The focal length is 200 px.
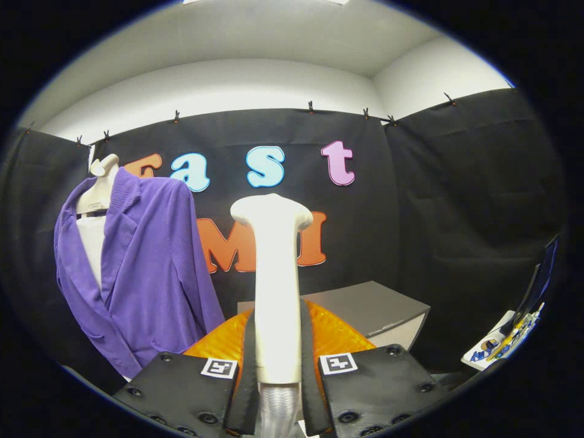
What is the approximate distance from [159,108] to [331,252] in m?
1.91

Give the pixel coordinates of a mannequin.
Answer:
[100,182]

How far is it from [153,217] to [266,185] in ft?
2.34

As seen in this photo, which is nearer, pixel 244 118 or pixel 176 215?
pixel 176 215

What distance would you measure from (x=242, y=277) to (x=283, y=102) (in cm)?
159.8

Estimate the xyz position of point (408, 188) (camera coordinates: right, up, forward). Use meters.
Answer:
(0.732, 0.222, 1.086)

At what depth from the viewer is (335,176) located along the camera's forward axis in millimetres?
1033

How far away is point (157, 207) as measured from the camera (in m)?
0.29

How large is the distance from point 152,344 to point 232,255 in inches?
27.68

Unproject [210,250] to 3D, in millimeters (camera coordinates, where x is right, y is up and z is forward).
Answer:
(-402, -180, 918)

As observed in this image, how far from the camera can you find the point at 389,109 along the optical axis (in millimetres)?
1636

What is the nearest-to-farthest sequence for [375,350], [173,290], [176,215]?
[375,350]
[173,290]
[176,215]

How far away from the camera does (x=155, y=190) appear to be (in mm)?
300

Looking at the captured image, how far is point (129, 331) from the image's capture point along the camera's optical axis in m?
0.23

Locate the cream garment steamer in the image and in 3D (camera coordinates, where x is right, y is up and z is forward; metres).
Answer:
[275, 286], at (-0.010, -0.048, 0.118)

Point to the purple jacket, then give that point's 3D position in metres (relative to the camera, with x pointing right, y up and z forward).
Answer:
(147, 273), at (-0.248, -0.106, 0.265)

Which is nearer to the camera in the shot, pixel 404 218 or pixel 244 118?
pixel 244 118

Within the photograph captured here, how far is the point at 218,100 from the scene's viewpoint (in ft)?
4.33

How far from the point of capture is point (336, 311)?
0.51 metres

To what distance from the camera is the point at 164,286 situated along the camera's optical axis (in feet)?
0.88
